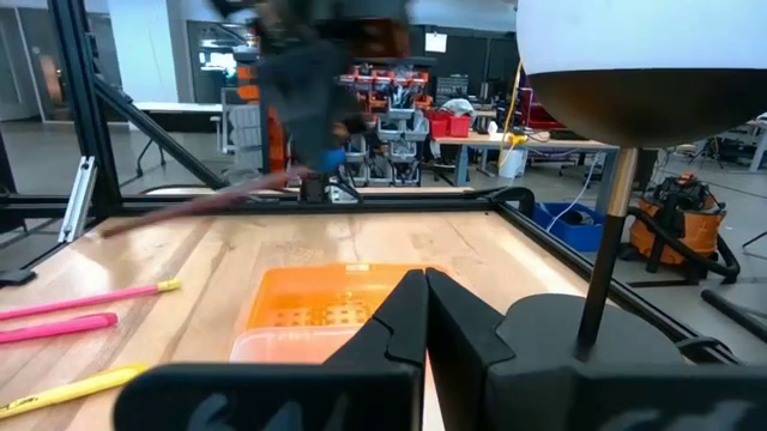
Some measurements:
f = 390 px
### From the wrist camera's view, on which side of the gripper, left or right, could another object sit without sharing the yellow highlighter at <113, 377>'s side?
right

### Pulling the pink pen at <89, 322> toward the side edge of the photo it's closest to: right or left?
left

